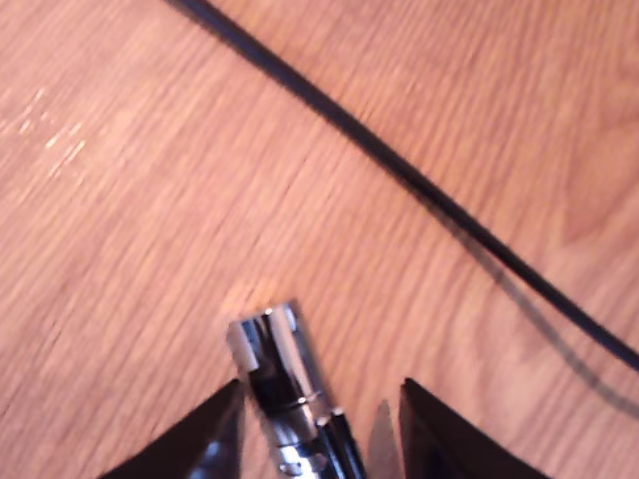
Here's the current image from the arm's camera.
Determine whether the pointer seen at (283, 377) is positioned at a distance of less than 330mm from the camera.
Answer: Yep.
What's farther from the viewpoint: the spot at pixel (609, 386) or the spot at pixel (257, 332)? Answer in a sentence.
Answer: Depth comparison of the spot at pixel (609, 386) and the spot at pixel (257, 332): the farther is the spot at pixel (609, 386).
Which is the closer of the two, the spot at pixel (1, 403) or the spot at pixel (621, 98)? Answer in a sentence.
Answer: Of the spot at pixel (1, 403) and the spot at pixel (621, 98), the shallower in depth is the spot at pixel (1, 403).
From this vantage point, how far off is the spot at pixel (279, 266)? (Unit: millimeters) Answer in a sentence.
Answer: In camera coordinates, the spot at pixel (279, 266) has a depth of 148mm.
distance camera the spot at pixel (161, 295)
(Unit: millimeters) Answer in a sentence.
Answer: In this image, the depth of the spot at pixel (161, 295) is roughly 137mm.
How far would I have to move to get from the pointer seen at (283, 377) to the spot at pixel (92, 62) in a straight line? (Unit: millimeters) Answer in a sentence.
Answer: The distance separating the pointer seen at (283, 377) and the spot at pixel (92, 62) is roughly 85mm.
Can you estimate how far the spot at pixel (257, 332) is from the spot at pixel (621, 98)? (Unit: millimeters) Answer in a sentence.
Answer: The spot at pixel (621, 98) and the spot at pixel (257, 332) sit about 140mm from each other.
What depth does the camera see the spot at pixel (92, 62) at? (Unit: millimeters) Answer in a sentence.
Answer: From the lens, the spot at pixel (92, 62) is about 141mm away.
